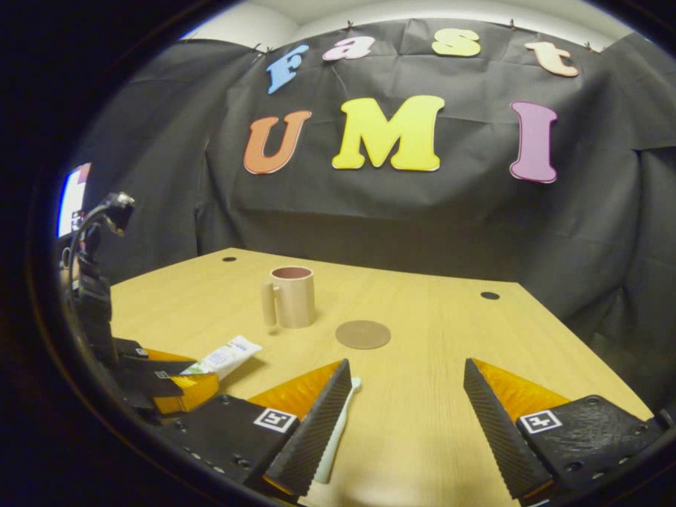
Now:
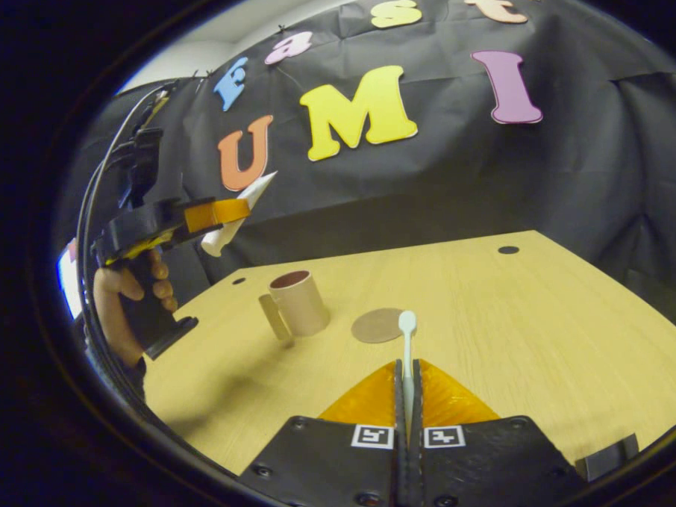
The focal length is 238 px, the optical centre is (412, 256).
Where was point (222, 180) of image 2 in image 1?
[244, 159]
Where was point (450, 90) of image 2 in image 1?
[480, 135]
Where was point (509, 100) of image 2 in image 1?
[530, 156]
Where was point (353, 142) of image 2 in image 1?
[377, 162]
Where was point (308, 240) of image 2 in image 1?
[307, 241]
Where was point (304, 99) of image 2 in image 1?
[345, 106]
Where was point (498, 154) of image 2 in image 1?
[505, 206]
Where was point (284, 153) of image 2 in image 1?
[311, 152]
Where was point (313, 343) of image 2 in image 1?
[297, 336]
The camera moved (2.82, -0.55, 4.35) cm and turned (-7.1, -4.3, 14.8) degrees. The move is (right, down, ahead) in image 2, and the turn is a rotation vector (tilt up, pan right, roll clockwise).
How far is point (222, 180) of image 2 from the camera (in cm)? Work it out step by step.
Match in image 1: (244, 159)
Lens distortion: too large to triangulate
Depth ≈ 72.2 cm
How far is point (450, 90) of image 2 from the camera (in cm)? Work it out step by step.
Match in image 1: (480, 135)
Lens distortion: too large to triangulate
Depth ≈ 52.6 cm
